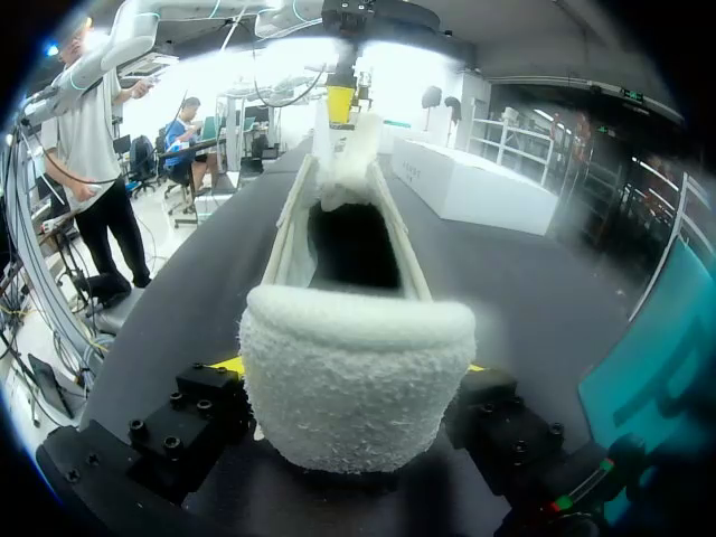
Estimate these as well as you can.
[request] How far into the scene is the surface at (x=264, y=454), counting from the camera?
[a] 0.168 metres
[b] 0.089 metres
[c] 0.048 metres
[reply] [b]
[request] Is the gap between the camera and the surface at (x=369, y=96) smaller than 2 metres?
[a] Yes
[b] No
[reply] [a]
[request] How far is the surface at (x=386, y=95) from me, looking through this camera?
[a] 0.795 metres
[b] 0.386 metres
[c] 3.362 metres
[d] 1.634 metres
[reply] [c]
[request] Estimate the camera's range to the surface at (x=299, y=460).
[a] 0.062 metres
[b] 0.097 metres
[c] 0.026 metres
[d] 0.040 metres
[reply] [a]
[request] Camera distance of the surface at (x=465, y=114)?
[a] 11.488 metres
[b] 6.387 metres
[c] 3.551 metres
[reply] [c]
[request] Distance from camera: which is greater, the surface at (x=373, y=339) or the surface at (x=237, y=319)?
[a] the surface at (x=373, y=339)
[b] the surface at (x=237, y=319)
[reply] [b]
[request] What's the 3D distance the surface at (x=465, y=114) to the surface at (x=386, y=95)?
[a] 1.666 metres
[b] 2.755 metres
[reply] [a]
